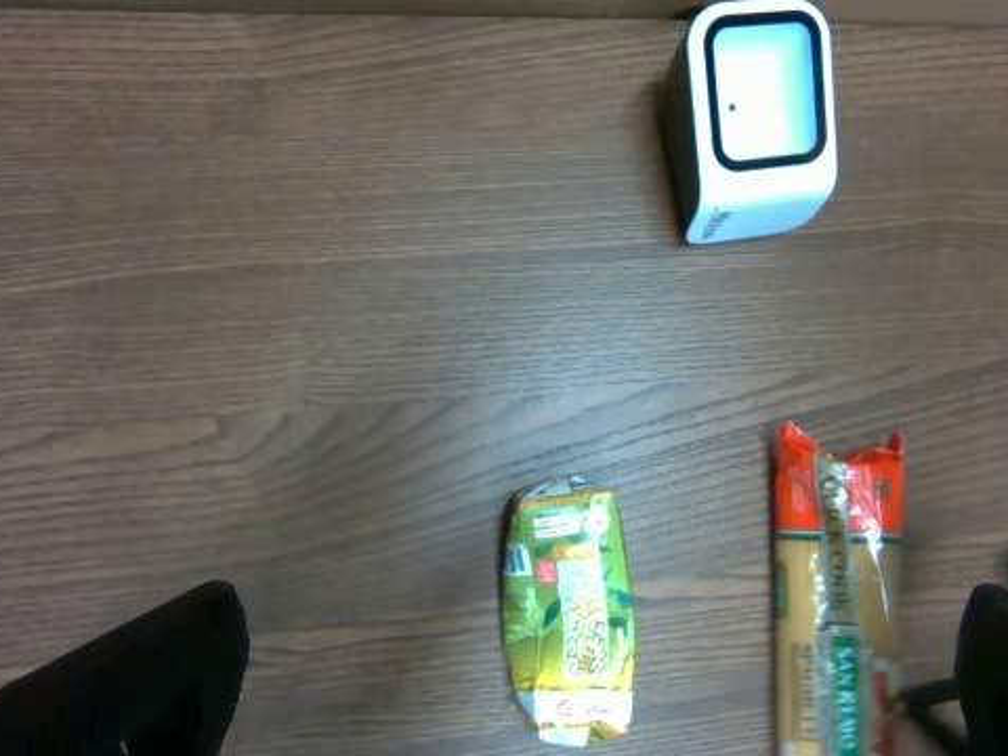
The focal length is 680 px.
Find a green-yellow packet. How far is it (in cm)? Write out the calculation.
Pixel: (570, 626)
Edge pixels: (502, 618), (631, 605)
Apparent size = √((631 − 502)² + (618 − 605)²) = 130 px
Actual size ≈ 7.4 cm
Distance = focal length × actual size / apparent size = 680 × 7.4 / 130 = 38.7 cm
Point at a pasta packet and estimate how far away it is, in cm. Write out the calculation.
Pixel: (838, 494)
Edge pixels: (775, 589), (897, 589)
Apparent size = 897 − 775 = 122 px
Actual size ≈ 8.1 cm
Distance = focal length × actual size / apparent size = 680 × 8.1 / 122 = 45.1 cm
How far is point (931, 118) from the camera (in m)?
0.498
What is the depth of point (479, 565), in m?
0.401
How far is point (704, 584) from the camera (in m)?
0.422
